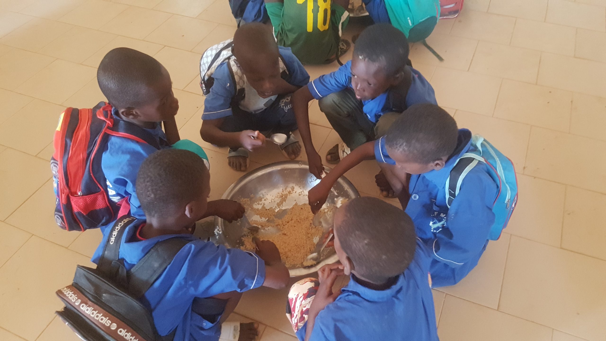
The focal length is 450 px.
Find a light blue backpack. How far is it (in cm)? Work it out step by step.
Pixel: (496, 173)
Opposite edges: (471, 137), (506, 225)
Size in pixels = sqrt((506 - 471)**2 + (225 - 137)**2) = 95 px
Actual size ~ 25.2 cm
Distance = focal length * actual size / size in pixels = 450 * 25.2 / 95 = 119.4 cm
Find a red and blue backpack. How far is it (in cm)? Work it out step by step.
Pixel: (86, 166)
Opposite edges: (77, 229), (100, 102)
Size in pixels = sqrt((100 - 77)**2 + (229 - 102)**2) = 129 px
Actual size ~ 37.1 cm
Distance = focal length * actual size / size in pixels = 450 * 37.1 / 129 = 129.4 cm
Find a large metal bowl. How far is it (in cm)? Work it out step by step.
Pixel: (269, 190)
Opposite edges: (215, 218), (353, 186)
Size in pixels = sqrt((353 - 215)**2 + (218 - 186)**2) = 142 px
Actual size ~ 51.2 cm
Distance = focal length * actual size / size in pixels = 450 * 51.2 / 142 = 162.3 cm
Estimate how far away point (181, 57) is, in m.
2.337
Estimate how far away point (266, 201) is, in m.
1.615
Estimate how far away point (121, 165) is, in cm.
124.5
